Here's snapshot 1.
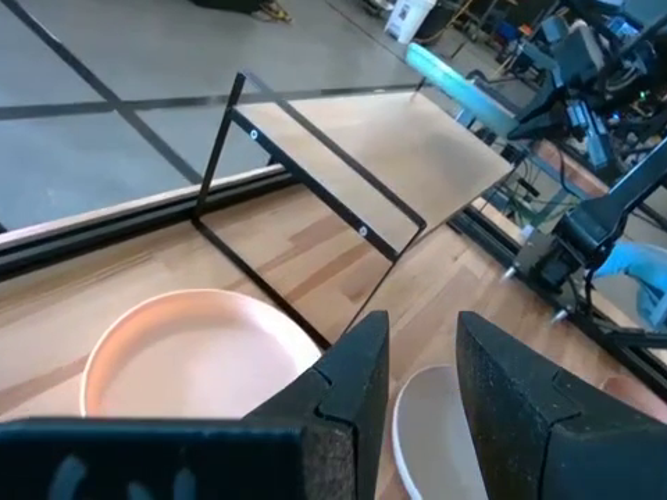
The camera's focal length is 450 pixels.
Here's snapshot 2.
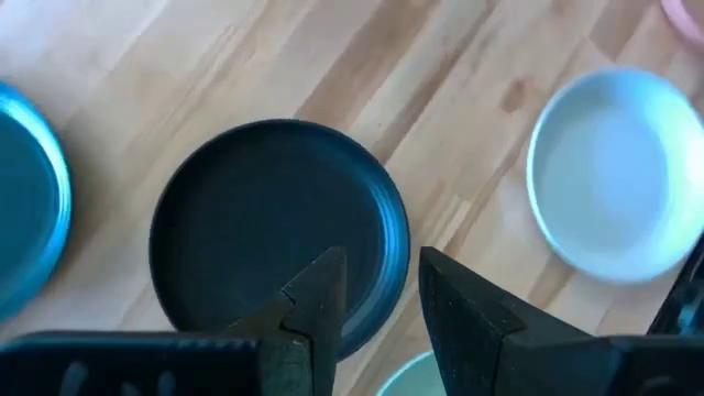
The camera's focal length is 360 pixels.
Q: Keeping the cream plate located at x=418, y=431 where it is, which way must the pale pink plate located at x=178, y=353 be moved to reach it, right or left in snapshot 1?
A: right
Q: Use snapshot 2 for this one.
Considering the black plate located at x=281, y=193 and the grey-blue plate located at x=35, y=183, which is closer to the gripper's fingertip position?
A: the black plate
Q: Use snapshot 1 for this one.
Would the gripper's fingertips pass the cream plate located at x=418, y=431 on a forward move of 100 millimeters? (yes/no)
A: no
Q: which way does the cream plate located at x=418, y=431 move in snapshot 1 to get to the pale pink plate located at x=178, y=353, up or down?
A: up
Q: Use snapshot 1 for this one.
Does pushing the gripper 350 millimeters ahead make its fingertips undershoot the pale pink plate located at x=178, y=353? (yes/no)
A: no
